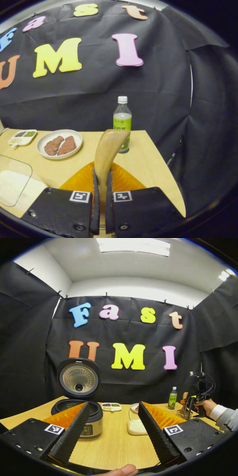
Q1. How much depth separates the wooden spoon near 107,149 from the small divided dish near 22,137? (in inches) Use a full sentence.
A1. The small divided dish near 22,137 sits deeper in the scene than the wooden spoon near 107,149, by 10.7 inches.

Q2. How far into the scene is pixel 99,115, counting from the camera? (in inches) Use a full sentence.
A2. From the viewpoint of this photo, pixel 99,115 is 26.9 inches away.

Q3. What's the distance to the green-labelled bottle near 122,122 from the camera position? (in inches) Use a full sentence.
A3. The camera depth at the green-labelled bottle near 122,122 is 13.2 inches.

Q4. Give me the direct distance from the green-labelled bottle near 122,122 to the wooden spoon near 107,149. (in inches) Use a full sentence.
A4. The estimated distance from the wooden spoon near 107,149 to the green-labelled bottle near 122,122 is 9.3 inches.

Q5. Please compute the straight-line distance between pixel 57,60 and the small divided dish near 22,137. (in inches) Use a full sentence.
A5. The actual distance between pixel 57,60 and the small divided dish near 22,137 is close to 22.4 inches.

